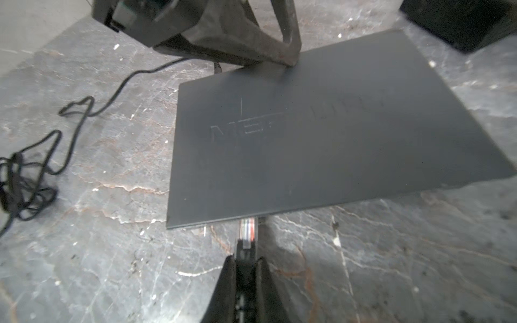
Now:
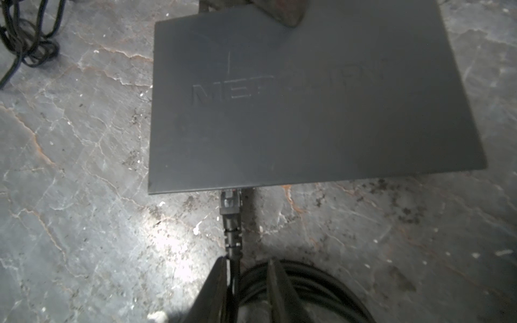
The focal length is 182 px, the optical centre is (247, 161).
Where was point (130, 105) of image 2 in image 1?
[129, 248]
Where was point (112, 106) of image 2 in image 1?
[110, 252]
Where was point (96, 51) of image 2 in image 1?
[95, 189]
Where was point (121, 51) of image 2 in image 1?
[121, 185]
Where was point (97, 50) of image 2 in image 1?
[97, 188]
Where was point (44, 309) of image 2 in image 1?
out of view
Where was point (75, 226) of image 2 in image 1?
out of view
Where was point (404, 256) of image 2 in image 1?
out of view
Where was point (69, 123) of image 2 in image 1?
[58, 281]
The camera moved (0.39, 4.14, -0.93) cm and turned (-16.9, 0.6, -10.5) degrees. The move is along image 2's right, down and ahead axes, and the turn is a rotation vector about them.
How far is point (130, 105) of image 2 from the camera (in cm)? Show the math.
In image 1: (129, 248)
Lens distortion: small, but non-square pixels can throw off triangulation
Estimated depth ≈ 13.7 cm
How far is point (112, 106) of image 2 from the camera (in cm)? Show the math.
In image 1: (110, 252)
Lens distortion: small, but non-square pixels can throw off triangulation
Estimated depth ≈ 13.8 cm
